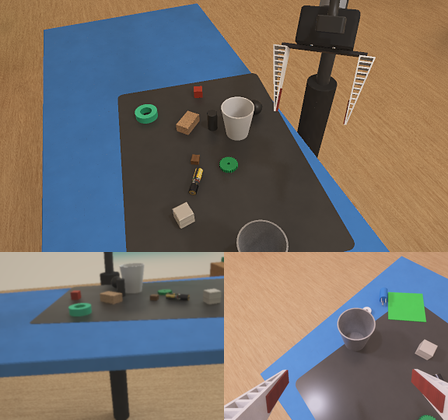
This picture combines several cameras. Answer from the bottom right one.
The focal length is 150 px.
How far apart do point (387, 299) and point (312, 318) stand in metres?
1.011

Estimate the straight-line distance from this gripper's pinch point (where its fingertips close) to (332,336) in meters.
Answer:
0.316

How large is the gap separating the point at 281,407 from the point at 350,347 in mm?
958

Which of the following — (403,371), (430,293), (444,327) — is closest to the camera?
(403,371)

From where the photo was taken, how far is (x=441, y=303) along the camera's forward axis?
46.4 cm

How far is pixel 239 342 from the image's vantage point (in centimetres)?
137.4

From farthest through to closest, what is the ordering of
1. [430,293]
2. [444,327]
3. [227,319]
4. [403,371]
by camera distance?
1. [227,319]
2. [430,293]
3. [444,327]
4. [403,371]

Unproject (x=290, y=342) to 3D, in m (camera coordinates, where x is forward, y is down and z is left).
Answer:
(1.329, 0.057, 0.403)

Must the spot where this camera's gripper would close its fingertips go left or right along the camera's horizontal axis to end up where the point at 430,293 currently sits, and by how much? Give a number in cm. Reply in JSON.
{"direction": "right", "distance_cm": 29.2}

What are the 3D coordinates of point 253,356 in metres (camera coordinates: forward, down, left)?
(1.300, 0.174, 0.712)

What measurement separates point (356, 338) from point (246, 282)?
1.806 m

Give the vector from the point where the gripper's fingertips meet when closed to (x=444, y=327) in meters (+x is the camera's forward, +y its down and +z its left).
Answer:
(0.295, -0.058, -0.294)

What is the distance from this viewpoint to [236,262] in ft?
6.258

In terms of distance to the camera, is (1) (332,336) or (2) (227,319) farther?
(2) (227,319)

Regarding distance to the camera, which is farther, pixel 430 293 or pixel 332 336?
pixel 430 293

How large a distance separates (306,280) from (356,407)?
61.64 inches

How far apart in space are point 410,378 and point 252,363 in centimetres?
126.9

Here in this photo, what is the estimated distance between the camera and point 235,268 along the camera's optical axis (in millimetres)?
1854

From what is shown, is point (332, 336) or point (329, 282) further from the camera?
point (329, 282)

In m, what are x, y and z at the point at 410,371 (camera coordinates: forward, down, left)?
(0.381, 0.090, -0.188)

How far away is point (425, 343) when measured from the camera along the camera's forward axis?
1.235 feet

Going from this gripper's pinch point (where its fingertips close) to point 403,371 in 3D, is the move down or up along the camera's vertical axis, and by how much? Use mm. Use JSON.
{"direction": "down", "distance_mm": 55}

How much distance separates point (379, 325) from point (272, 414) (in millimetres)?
1047

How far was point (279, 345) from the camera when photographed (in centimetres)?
132.8

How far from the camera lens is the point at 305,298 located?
154.4 centimetres

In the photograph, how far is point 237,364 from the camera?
50.37 inches

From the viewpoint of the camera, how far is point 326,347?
432mm
